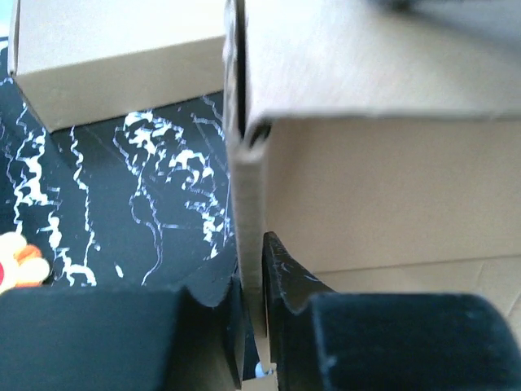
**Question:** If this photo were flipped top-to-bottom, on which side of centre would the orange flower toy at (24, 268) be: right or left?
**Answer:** Left

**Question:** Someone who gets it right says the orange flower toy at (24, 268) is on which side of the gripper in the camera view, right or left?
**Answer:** Left

